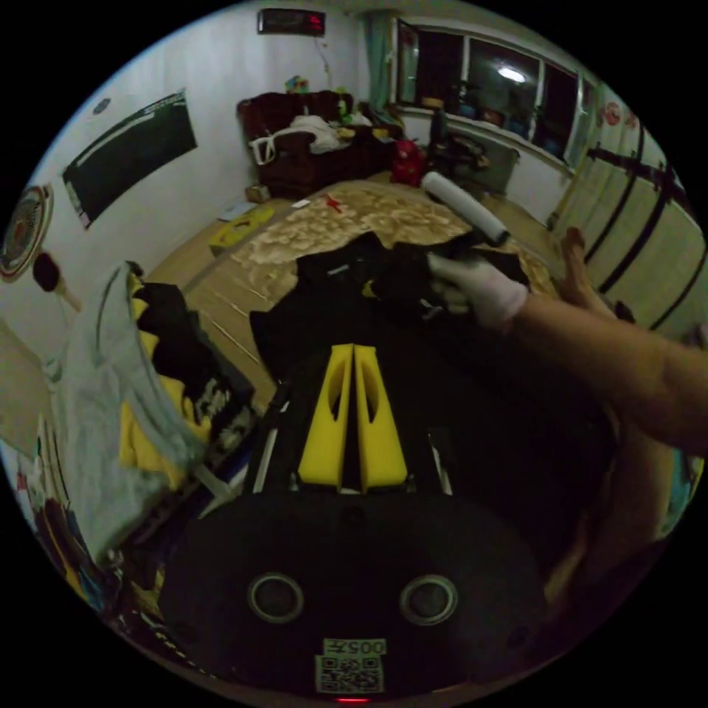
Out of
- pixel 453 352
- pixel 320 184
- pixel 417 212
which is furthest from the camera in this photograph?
pixel 320 184

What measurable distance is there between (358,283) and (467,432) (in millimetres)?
404

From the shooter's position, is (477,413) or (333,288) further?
(333,288)

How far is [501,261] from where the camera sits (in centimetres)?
53.4

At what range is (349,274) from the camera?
0.505m

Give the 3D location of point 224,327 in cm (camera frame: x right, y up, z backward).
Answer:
(-32.1, 8.5, -44.7)

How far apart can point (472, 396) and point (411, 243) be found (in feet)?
1.549

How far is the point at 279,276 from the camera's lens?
0.518 metres

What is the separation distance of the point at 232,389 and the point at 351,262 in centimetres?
45.1

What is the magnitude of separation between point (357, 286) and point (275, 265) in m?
0.257

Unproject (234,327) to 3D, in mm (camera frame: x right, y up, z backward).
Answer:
(-291, 81, -445)

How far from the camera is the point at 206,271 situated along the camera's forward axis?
21.30 inches

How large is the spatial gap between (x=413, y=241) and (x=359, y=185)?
0.536 meters

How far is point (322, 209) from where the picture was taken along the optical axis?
677mm

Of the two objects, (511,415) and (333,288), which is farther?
(333,288)

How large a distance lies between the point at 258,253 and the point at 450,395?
663 mm

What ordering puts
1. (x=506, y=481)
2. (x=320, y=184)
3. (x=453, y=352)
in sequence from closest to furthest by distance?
(x=506, y=481) < (x=453, y=352) < (x=320, y=184)

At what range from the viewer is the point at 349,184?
798mm

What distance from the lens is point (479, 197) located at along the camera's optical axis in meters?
2.030

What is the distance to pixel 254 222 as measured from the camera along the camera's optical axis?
100.4 centimetres

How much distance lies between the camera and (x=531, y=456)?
0.971 ft

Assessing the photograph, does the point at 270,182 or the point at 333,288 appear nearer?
the point at 333,288

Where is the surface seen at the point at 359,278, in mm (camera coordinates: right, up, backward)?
(10, 209, -498)
